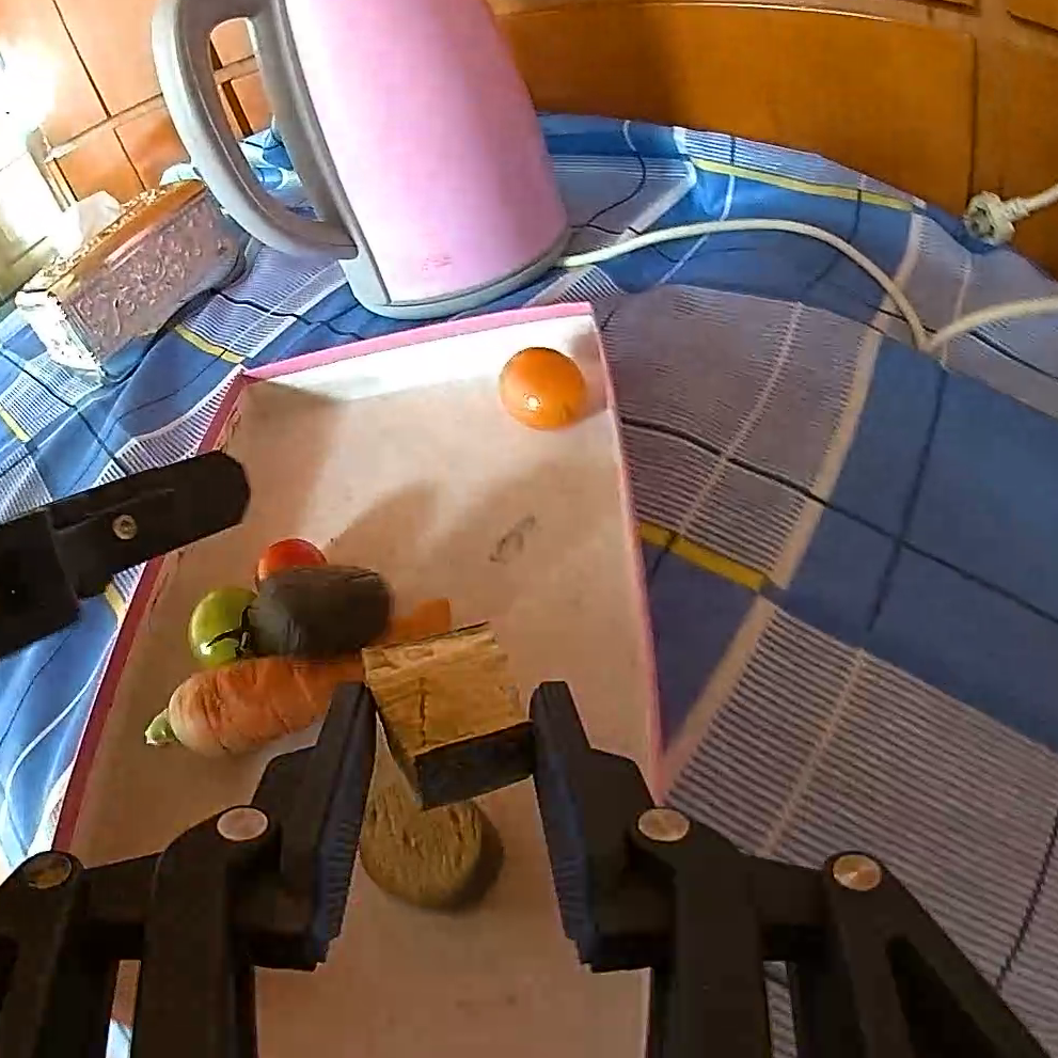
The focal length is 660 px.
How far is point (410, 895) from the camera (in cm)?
14.4
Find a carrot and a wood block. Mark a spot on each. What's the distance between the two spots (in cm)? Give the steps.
Carrot: at (262, 703), depth: about 19.3 cm
Wood block: at (438, 682), depth: about 11.6 cm
Gap across the image: about 6.2 cm
Depth gap = 19.3 - 11.6 = 7.7 cm
Total distance = sqrt(gap across the image^2 + depth gap^2) = sqrt(6.2^2 + 7.7^2) = 9.9 cm
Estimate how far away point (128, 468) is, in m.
0.343
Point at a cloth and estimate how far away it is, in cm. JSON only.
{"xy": [944, 526], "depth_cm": 19.5}
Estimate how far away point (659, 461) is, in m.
0.246
